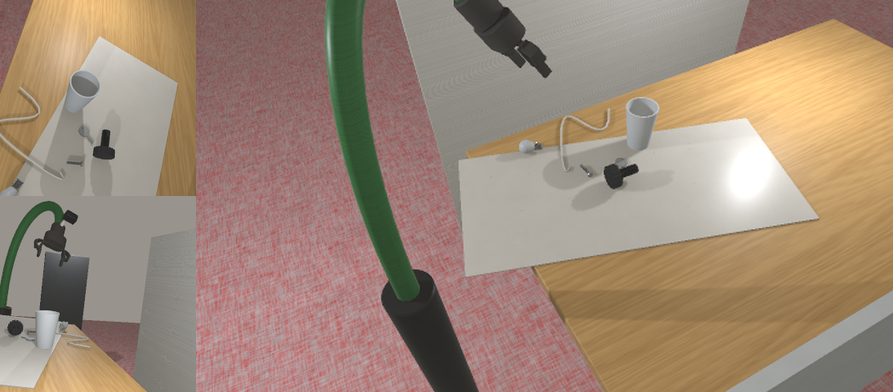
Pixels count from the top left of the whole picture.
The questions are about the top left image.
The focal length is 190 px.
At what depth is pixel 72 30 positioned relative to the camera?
582mm

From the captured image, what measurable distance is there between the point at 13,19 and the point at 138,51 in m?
1.267

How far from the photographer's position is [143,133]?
1.635ft

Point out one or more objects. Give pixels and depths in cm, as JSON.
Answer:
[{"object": "key", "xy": [85, 132], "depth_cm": 43.3}, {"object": "bulb", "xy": [9, 195], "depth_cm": 29.9}, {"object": "cup", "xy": [83, 87], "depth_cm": 43.8}, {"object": "bolt", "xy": [75, 163], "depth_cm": 38.7}]

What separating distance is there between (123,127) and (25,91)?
0.257m

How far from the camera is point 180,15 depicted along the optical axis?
86.3 cm

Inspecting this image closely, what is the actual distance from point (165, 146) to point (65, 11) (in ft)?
1.658

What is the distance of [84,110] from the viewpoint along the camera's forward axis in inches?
18.24

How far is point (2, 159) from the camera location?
13.68 inches

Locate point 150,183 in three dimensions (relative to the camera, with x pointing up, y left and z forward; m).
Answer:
(-0.205, -0.126, 0.439)

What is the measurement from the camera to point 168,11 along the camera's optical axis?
2.744 feet

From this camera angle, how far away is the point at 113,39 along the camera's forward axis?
632 millimetres

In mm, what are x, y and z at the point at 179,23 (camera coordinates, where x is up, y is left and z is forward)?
(306, -334, 825)

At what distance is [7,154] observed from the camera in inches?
13.98
